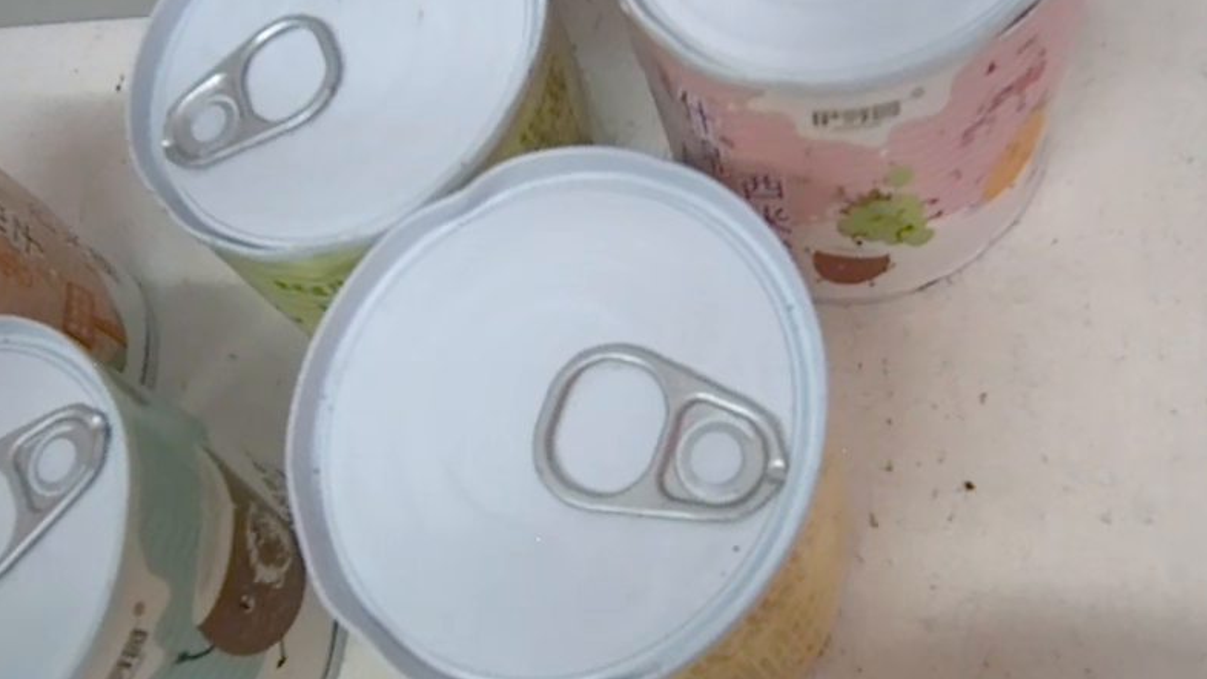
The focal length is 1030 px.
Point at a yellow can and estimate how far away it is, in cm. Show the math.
Position in the image: (564, 481)
Edge pixels: (295, 498), (827, 422)
Span in pixels = sqrt((827 - 295)^2 + (498 - 422)^2) = 537 px
Physical span: about 7.3 cm
Distance = focal length * physical span / span in pixels = 1030 * 7.3 / 537 = 14.0 cm
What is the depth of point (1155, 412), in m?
0.178
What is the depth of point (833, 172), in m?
0.164
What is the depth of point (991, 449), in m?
0.183
